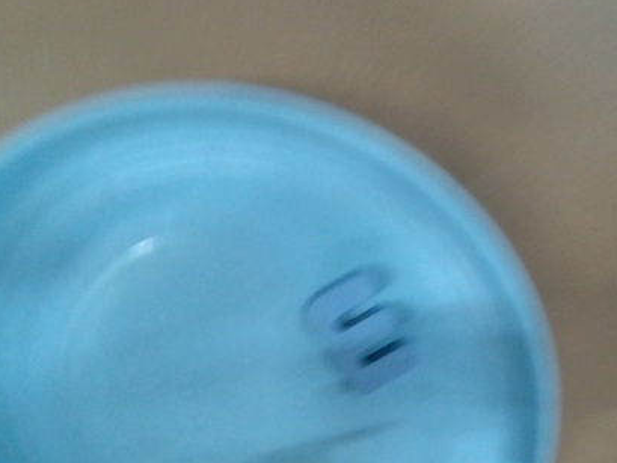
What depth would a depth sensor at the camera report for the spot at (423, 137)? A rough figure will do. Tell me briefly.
The spot at (423, 137) sits about 174 mm away.

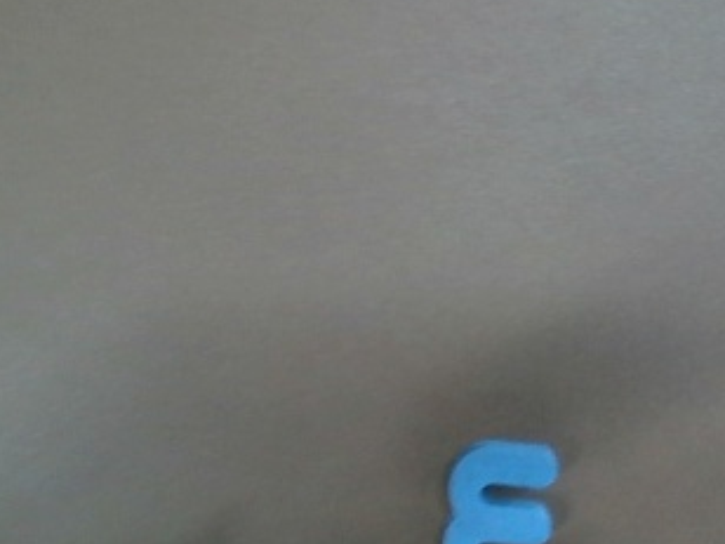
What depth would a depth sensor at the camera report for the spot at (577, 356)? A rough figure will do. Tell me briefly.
The spot at (577, 356) sits about 210 mm away.

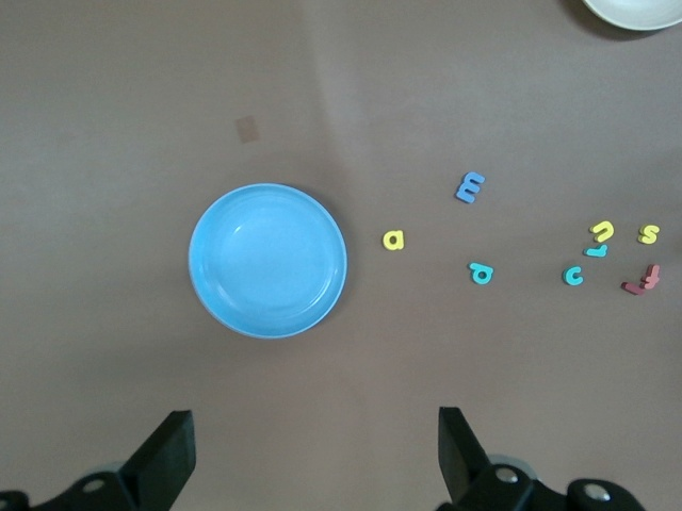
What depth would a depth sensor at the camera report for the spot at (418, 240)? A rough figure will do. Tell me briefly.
The spot at (418, 240) sits about 537 mm away.

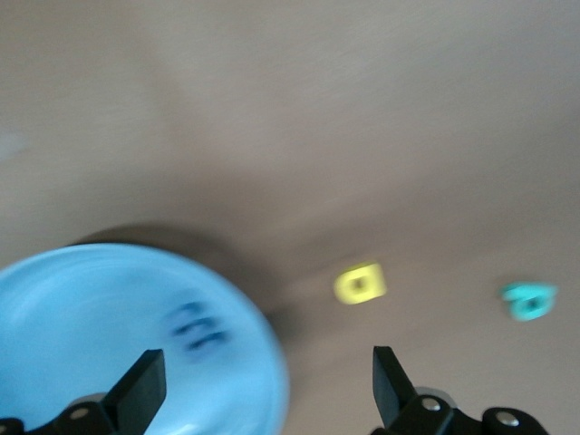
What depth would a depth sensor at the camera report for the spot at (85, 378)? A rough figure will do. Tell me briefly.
The spot at (85, 378) sits about 229 mm away.

